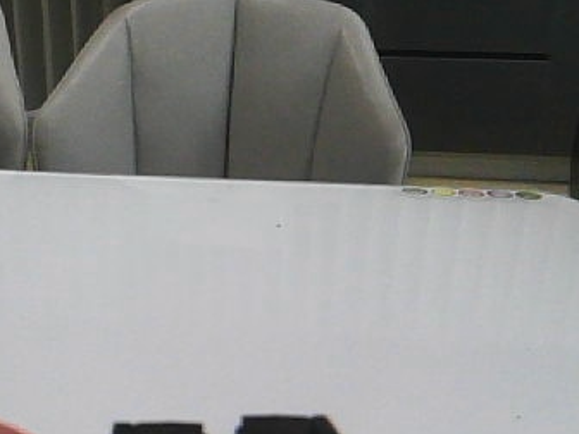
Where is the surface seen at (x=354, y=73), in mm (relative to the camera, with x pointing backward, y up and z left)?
(-1079, 178, -79)

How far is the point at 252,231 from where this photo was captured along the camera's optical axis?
0.739m

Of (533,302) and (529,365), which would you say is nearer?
(529,365)

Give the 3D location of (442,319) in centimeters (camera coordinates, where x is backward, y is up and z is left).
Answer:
(-60.2, -7.2, -10.5)

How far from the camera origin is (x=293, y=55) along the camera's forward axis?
112.8 cm

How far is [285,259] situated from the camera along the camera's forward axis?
686mm

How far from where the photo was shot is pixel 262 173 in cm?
114.6

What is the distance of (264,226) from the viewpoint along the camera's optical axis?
29.69 inches

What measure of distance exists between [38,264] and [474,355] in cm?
33.0

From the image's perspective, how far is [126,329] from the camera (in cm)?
55.6

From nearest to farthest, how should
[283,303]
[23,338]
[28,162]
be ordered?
[23,338] → [283,303] → [28,162]

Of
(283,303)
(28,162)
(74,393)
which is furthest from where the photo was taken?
(28,162)

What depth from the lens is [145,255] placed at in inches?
26.65

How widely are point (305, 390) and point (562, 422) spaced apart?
142 millimetres

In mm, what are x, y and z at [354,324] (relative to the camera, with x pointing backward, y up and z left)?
(-587, -74, -44)

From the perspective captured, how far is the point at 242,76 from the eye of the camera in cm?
115.3

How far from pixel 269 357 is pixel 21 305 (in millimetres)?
182

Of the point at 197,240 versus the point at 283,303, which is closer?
the point at 283,303

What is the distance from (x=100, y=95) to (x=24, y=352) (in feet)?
2.076

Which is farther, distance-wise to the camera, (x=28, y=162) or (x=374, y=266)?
(x=28, y=162)

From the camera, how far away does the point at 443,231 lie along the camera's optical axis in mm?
764

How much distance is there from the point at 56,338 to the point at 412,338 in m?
0.236

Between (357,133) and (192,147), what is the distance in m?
0.233
